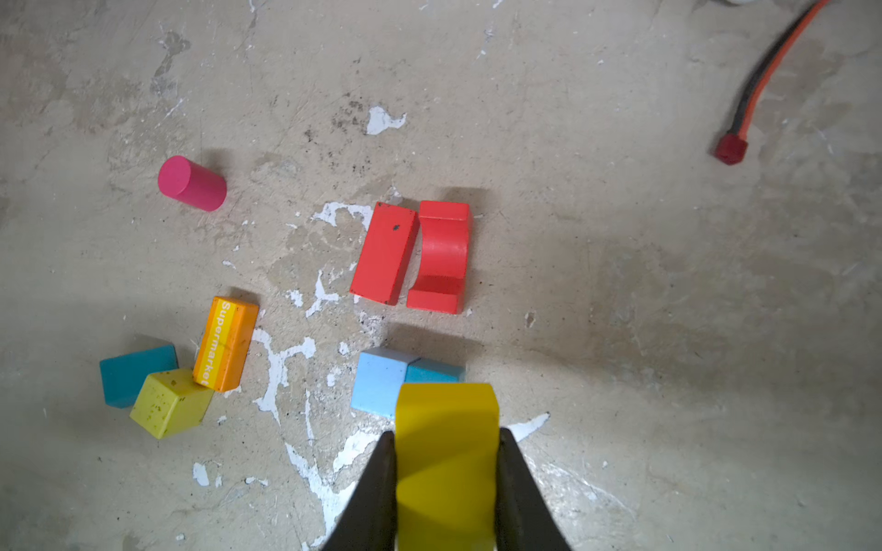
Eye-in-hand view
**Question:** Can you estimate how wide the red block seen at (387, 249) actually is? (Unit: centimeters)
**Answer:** 3.1 centimeters

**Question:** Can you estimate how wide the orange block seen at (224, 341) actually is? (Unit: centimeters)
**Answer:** 3.1 centimeters

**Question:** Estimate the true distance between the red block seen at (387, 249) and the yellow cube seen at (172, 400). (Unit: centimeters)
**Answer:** 16.8 centimeters

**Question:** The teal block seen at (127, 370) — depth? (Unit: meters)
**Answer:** 0.222 meters

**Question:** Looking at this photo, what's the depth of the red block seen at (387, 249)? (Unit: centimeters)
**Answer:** 20.0 centimeters

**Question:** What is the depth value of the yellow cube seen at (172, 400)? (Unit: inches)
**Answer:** 7.9 inches

